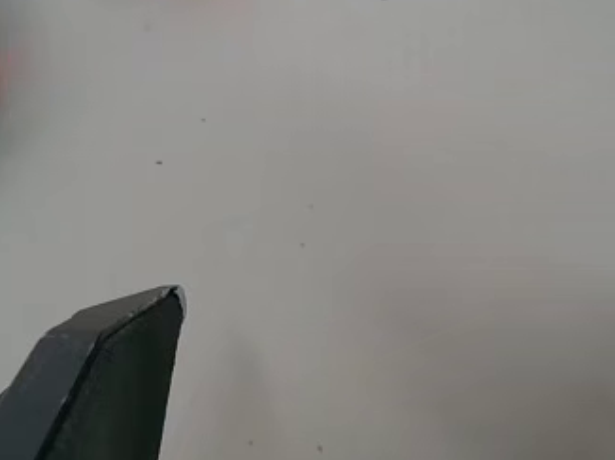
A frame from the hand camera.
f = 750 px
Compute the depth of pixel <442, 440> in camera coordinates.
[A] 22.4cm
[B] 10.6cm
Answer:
B
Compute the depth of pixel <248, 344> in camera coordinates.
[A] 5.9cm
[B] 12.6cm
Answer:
B
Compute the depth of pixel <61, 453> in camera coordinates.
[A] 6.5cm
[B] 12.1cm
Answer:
A
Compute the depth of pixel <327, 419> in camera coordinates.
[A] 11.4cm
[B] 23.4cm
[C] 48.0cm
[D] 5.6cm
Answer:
A
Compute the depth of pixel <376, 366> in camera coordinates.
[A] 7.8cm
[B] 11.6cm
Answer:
B
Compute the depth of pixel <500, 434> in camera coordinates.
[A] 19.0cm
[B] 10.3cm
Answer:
B
